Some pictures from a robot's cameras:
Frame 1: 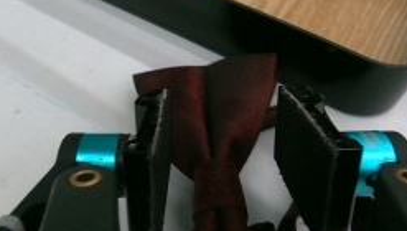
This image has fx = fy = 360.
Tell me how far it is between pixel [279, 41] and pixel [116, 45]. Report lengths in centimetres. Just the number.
7.6
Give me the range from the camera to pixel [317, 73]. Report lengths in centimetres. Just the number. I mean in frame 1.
13.8
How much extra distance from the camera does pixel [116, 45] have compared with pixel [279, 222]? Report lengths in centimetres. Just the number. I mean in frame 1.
4.6
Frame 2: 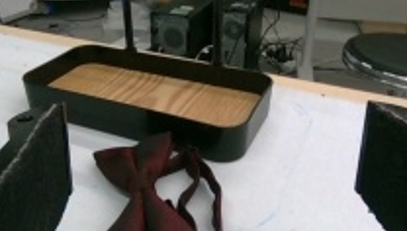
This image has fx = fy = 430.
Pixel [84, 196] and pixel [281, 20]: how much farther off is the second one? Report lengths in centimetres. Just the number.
244.4
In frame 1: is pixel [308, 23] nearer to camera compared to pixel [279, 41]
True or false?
False
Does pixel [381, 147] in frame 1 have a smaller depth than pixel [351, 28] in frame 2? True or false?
True
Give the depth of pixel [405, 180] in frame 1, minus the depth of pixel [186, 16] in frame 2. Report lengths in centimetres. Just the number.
-153.4
